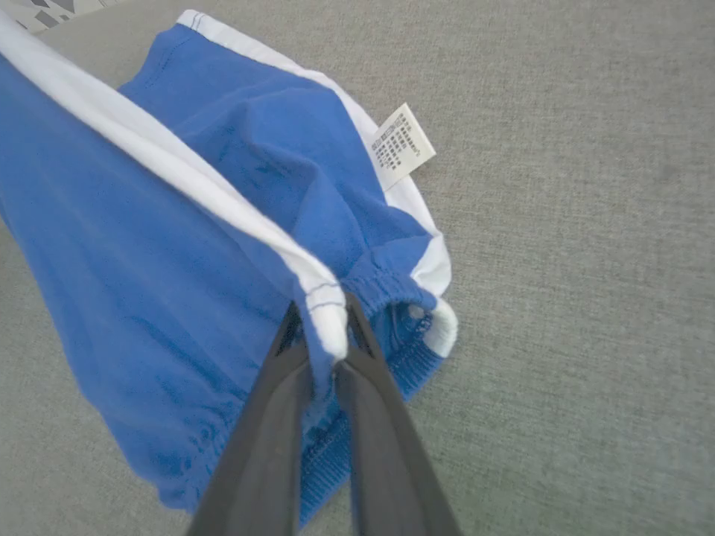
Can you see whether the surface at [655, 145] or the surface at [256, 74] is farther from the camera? surface at [256, 74]
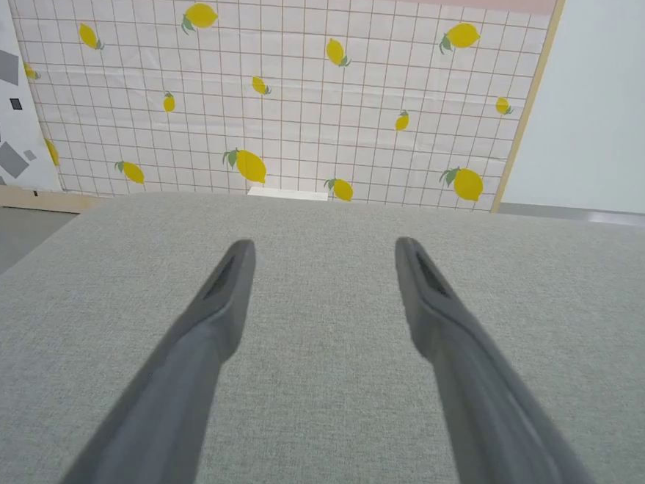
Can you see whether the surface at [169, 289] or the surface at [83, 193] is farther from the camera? surface at [83, 193]
